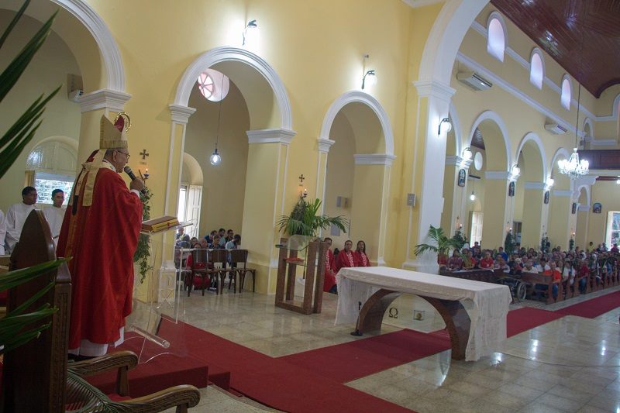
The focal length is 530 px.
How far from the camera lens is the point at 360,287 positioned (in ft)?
25.0

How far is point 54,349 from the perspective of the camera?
1618 mm

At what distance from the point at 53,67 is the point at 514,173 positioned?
14075 mm

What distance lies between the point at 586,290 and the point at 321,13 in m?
11.2

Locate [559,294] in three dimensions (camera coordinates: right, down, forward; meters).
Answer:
(6.31, 2.21, 13.38)

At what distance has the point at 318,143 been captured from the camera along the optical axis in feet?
35.2

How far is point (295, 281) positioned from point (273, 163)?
2234mm

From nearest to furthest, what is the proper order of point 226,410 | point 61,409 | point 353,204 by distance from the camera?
point 61,409 < point 226,410 < point 353,204

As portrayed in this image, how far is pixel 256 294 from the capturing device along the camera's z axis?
9812mm

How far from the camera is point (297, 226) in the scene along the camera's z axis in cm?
986

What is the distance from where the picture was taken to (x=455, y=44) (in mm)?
12555

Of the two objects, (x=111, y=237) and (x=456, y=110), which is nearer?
(x=111, y=237)

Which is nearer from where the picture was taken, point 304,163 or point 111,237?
point 111,237

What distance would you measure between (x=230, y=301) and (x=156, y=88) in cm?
363

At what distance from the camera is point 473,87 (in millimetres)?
15203

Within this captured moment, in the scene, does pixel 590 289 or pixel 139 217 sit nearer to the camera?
pixel 139 217

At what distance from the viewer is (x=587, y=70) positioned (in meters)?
23.3

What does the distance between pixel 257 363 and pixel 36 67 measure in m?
9.12

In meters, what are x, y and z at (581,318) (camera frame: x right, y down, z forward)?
(5.49, 2.27, 10.73)

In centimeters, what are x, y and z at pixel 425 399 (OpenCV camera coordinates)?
(109, 182, 501)

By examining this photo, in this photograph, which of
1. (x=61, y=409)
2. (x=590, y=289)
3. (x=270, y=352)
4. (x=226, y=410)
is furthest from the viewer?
(x=590, y=289)

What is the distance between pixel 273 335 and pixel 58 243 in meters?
3.41

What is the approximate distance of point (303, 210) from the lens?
1023 centimetres
